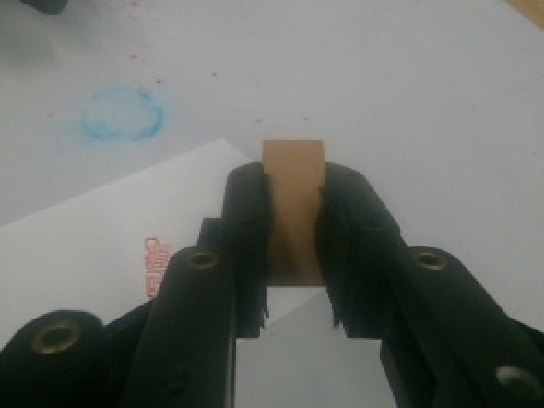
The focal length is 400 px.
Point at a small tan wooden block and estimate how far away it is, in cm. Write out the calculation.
Position in the image: (294, 157)
Edges: (294, 141), (294, 285)
Size in the image = 285 - 141 = 144 px
Real size ≈ 3.6 cm
Distance from the camera = focal length * real size / size in the image = 400 * 3.6 / 144 = 10.0 cm
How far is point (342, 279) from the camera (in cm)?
8.0
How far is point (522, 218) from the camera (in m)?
0.26
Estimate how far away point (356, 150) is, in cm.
26.4
